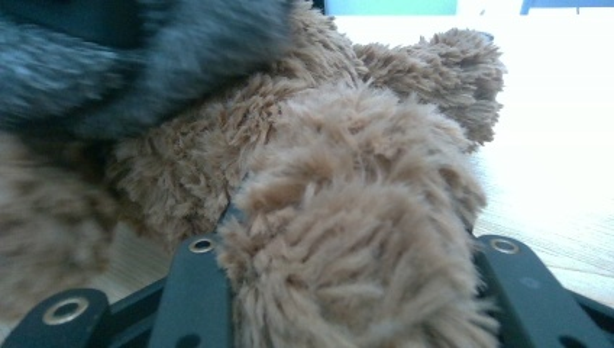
Q: Say the depth of the spot at pixel x=268, y=167. Report lengths in inches.
A: 3.0
Q: please estimate depth for the spot at pixel x=239, y=100
Report lengths in inches.
A: 3.7
Q: I'd like to know which is nearer the camera: the spot at pixel x=510, y=113 or the spot at pixel x=173, y=102.
A: spot at pixel x=173, y=102
Q: Camera-to-spot at pixel x=270, y=94 range, in inches?
A: 3.6
